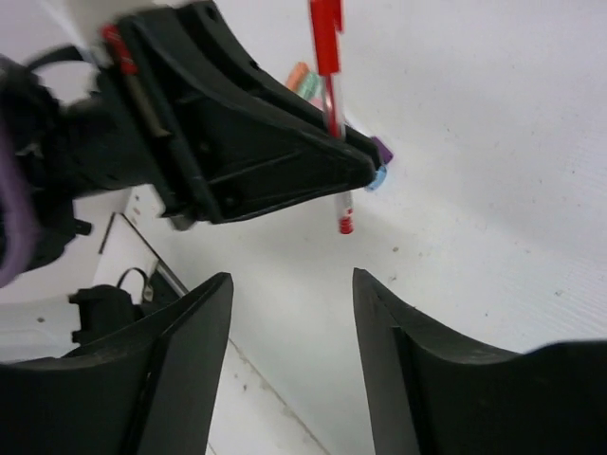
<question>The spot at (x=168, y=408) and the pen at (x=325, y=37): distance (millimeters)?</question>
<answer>143 millimeters</answer>
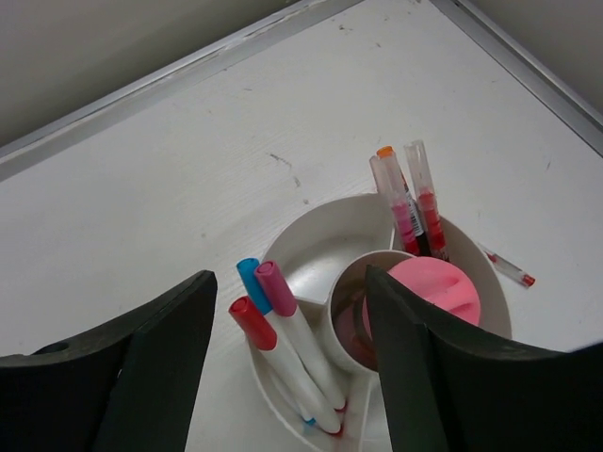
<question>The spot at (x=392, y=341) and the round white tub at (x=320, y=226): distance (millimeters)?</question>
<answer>149 millimeters</answer>
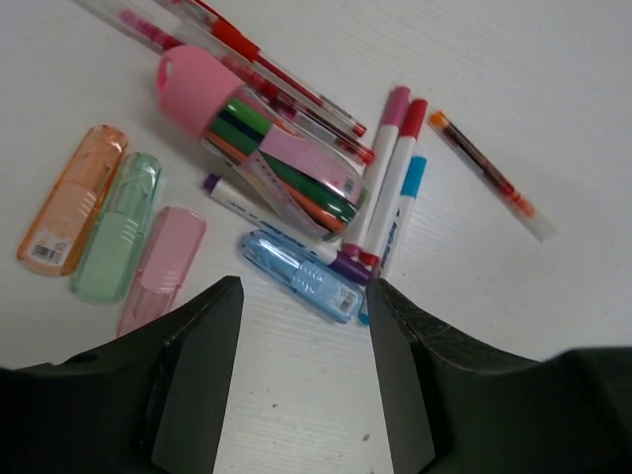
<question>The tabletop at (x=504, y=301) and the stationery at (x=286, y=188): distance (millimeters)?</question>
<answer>201 millimeters</answer>
